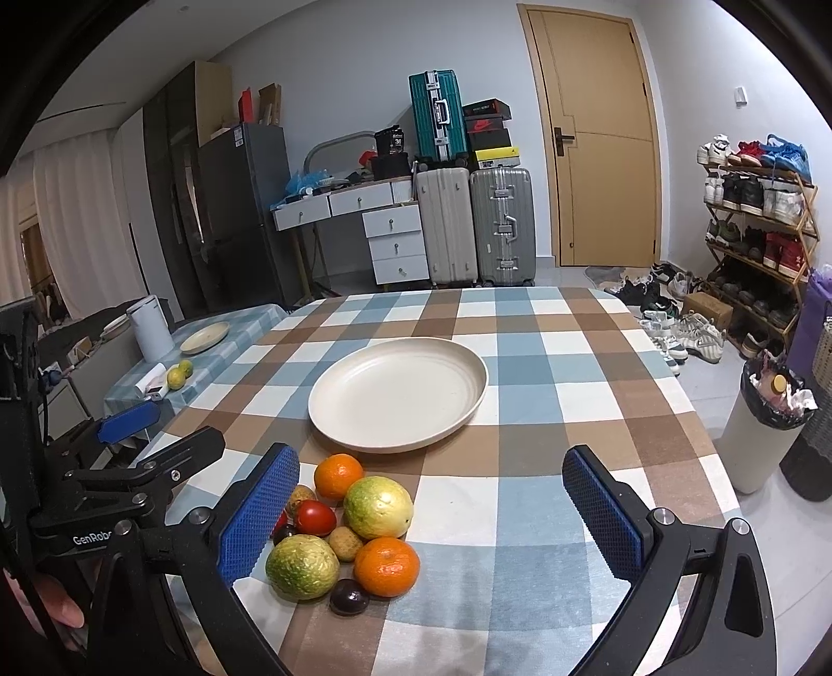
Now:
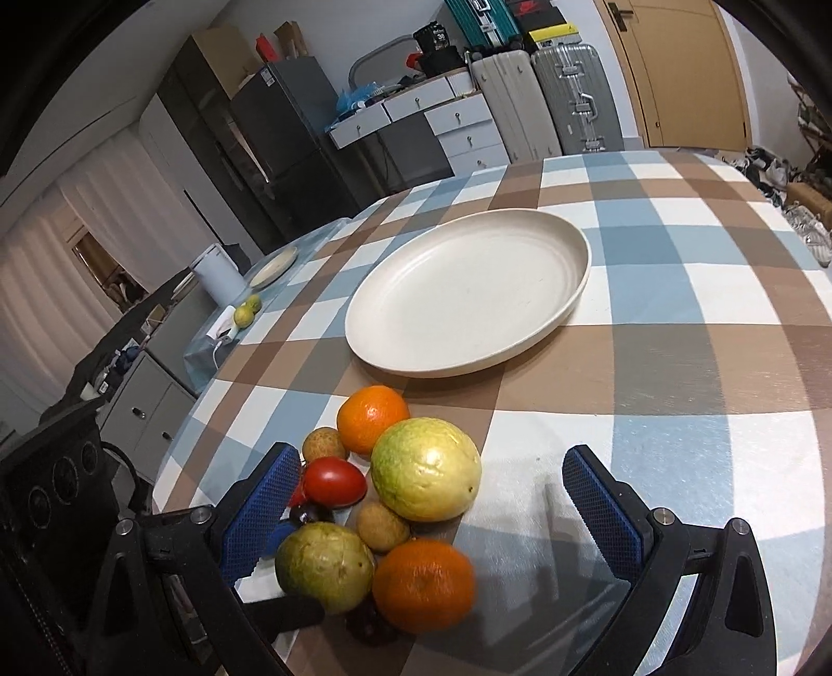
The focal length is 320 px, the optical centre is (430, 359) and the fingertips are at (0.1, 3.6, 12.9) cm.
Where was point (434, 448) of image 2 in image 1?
[389, 493]
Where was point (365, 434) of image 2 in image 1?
[338, 484]
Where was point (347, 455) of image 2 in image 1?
[321, 500]
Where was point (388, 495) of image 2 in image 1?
[357, 518]
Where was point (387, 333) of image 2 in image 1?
[343, 418]
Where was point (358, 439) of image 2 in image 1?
[332, 487]
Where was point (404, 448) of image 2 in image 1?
[371, 491]
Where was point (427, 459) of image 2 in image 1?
[384, 498]
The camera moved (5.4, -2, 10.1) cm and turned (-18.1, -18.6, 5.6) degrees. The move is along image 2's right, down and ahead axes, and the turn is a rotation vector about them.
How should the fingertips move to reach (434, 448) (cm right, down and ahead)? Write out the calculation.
Match in image 1: (389, 493)
Lens distortion: small
With the camera's turn undone = (389, 493) rotated by (18.1, 18.6, -5.6) degrees = (502, 384)
Parallax in x = 502 - 434 = 68 px
Pixels from centre = 502 - 430 = 72 px
Depth = (focal length * move right - pixels from centre * move ahead) / parallax = (320 * 5.4 - 72 * 10.1) / 68 = (1728 - 727.2) / 68 = 1000.8 / 68 = 14.7 cm
Right of the camera = (x - centre x) * depth / focal length = (434 - 430) * 14.7 / 320 = 0.2 cm
Down from the camera = (y - centre y) * depth / focal length = (448 - 359) * 14.7 / 320 = 4.1 cm
From the fingertips = (right, down, depth) - fingertips = (0.2, 4.1, 14.7) - (0.1, 3.6, 12.9) = (0.1, 0.5, 1.8) cm
Would the fingertips close on that exact spot? no
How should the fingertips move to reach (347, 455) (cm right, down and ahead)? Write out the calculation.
Match in image 1: (321, 500)
Lens distortion: too large to triangulate
Depth ≈ 20.5 cm
Right of the camera ≈ -5.7 cm
Down from the camera ≈ 6.5 cm
From the fingertips = (right, down, depth) - fingertips = (-5.7, 6.5, 20.5) - (0.1, 3.6, 12.9) = (-5.8, 2.9, 7.6) cm
Would the fingertips close on that exact spot? no
